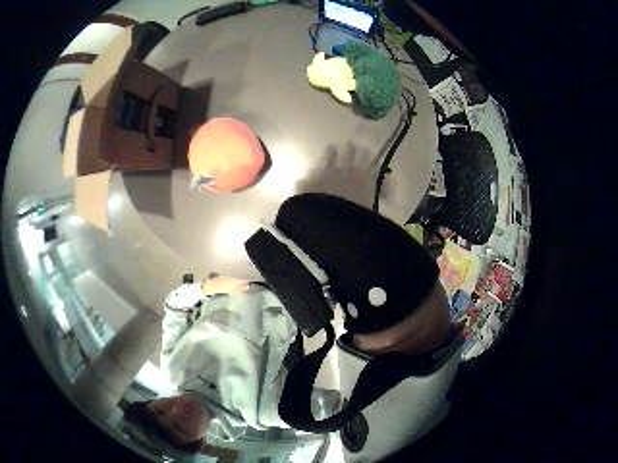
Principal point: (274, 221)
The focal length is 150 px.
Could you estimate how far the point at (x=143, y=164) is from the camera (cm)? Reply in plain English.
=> The point at (x=143, y=164) lies at roughly 21.9 cm from the camera.
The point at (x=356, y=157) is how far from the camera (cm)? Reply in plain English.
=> The camera is separated from the point at (x=356, y=157) by 24.0 cm.
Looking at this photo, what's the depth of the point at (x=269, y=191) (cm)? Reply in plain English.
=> The estimated depth of the point at (x=269, y=191) from the camera is 28.3 cm.
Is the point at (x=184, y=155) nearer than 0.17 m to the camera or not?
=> no
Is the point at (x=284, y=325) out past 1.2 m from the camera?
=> no
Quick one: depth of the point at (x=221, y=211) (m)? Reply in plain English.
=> Along the camera's viewing axis, the point at (x=221, y=211) is 0.312 m out.
